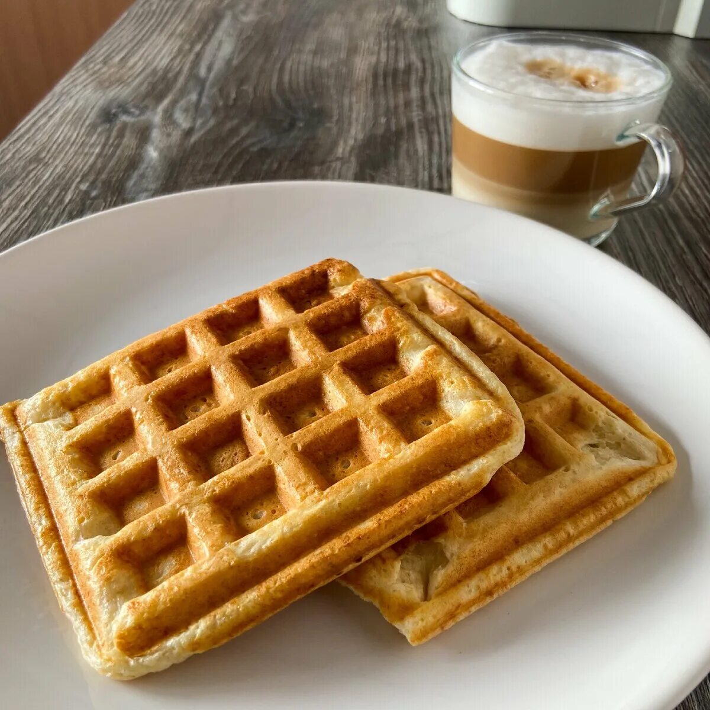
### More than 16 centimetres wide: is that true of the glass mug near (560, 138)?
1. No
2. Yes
1

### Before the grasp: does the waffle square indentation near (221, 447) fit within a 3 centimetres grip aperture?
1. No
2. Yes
2

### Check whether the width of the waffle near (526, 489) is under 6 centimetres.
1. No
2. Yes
1

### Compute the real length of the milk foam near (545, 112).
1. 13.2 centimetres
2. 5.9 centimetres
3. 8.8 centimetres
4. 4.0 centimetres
3

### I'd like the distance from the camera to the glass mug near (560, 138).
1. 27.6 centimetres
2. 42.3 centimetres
2

